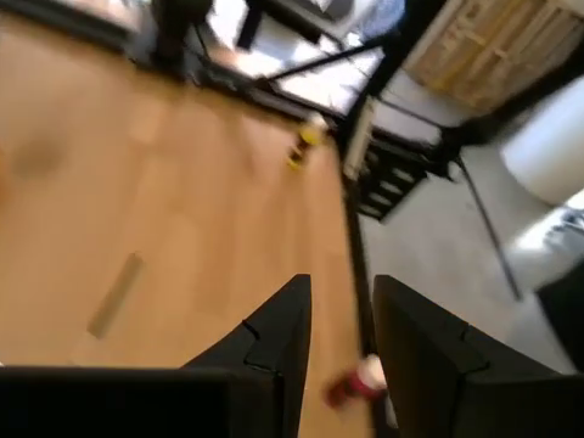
(1) depth of the spot at pixel (353, 340)
No need to be exact. Tell me briefly.
Solution: I'd say 21 in.
(2) How much is the distance from the spot at pixel (51, 313) to the spot at pixel (252, 346)? No need to be exact. Tell me briefly.
Solution: I'd say 16 in.
(3) how about the spot at pixel (252, 346), is it farther than 6.4 in from the camera
Solution: No
(4) Give the depth of the spot at pixel (574, 141) relative to the camera. No need to be exact. Tell me briefly.
Solution: I'd estimate 120 in.
(5) What's the camera depth reading for the spot at pixel (335, 281)? No need to be exact. Tell me briefly.
Solution: Close to 23 in.
